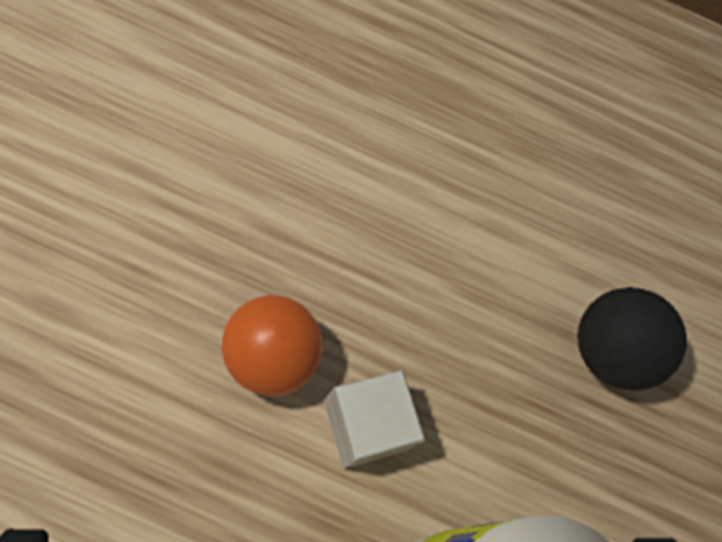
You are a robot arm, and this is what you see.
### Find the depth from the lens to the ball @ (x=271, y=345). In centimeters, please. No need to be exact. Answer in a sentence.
The depth of the ball @ (x=271, y=345) is 37cm.

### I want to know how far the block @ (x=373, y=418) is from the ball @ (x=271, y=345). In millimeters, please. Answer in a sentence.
The segment joining the block @ (x=373, y=418) and the ball @ (x=271, y=345) has a length of 62mm.

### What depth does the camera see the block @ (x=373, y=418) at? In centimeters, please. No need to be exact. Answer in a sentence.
The range from the camera to the block @ (x=373, y=418) is 38cm.

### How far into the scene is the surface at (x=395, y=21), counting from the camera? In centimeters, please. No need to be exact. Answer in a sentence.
From the lens, the surface at (x=395, y=21) is about 51cm away.

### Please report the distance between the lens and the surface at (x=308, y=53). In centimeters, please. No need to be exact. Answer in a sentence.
In this image, the depth of the surface at (x=308, y=53) is roughly 49cm.

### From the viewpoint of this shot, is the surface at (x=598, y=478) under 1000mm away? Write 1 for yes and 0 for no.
1

